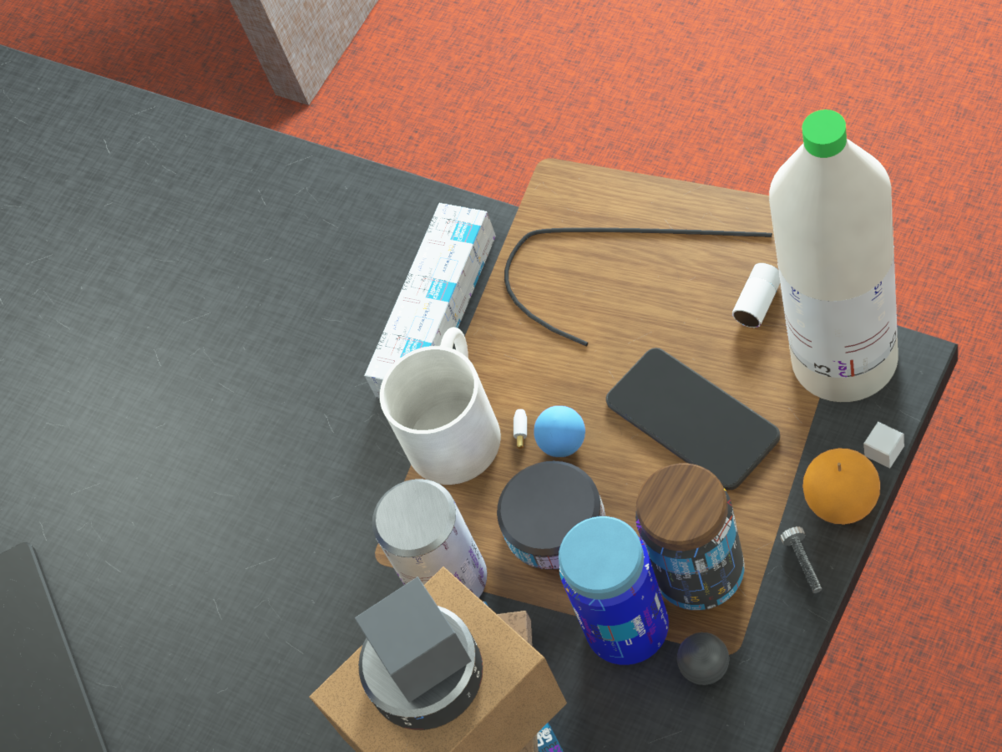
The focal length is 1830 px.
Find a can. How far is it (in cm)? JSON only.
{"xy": [545, 510], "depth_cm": 147.8}
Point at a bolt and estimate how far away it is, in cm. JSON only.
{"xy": [795, 541], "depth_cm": 144.4}
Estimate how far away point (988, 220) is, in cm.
241.5
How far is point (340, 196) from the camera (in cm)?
173.1
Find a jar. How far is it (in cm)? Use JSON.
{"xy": [690, 536], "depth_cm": 134.4}
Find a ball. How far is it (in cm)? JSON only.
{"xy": [559, 431], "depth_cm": 150.6}
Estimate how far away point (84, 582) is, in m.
1.574
